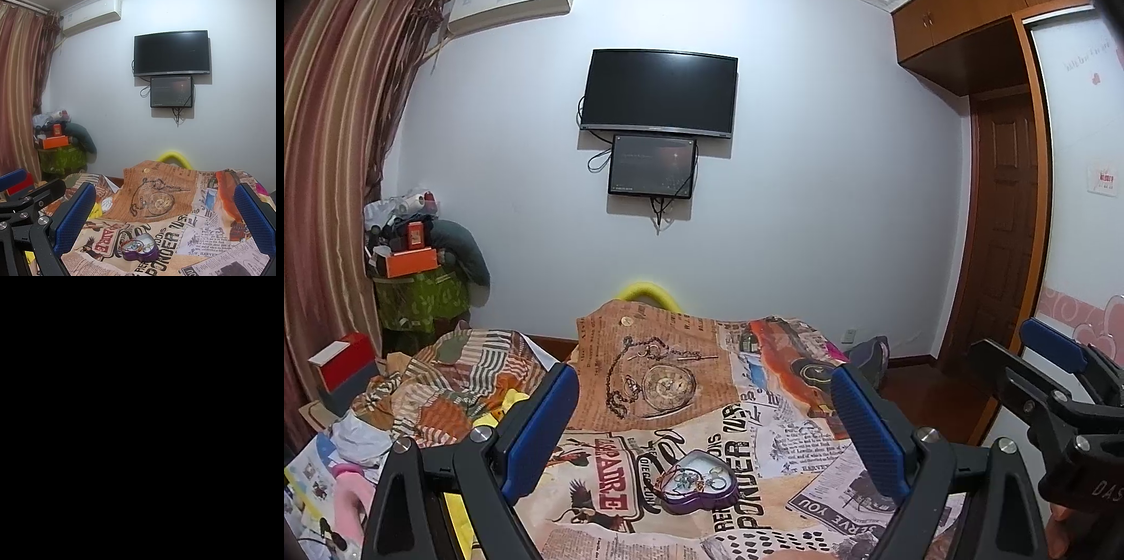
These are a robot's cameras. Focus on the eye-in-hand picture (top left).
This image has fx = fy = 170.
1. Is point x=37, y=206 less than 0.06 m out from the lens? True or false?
false
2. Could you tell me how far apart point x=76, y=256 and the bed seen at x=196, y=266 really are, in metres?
about 0.32 m
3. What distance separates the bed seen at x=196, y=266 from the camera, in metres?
about 0.32 m
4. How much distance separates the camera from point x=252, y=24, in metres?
about 1.11 m
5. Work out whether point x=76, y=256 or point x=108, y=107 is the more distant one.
point x=108, y=107
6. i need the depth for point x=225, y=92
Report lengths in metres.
about 1.37 m
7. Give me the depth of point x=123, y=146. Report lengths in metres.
about 1.83 m
